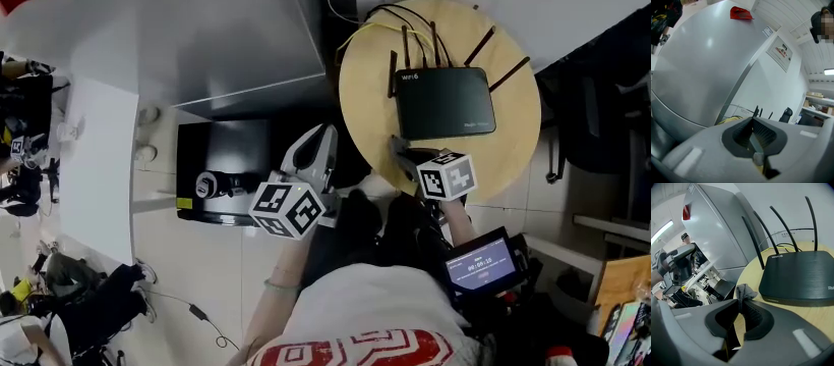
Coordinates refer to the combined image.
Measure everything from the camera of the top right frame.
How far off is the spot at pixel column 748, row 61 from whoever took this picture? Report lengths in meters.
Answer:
0.248m
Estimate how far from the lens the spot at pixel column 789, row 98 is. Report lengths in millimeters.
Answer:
697mm
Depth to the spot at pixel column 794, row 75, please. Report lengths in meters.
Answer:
0.655m
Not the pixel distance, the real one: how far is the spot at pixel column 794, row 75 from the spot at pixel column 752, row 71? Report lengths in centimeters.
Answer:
79.0cm
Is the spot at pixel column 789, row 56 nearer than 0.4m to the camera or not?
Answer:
No
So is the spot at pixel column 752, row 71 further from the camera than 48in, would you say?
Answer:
No
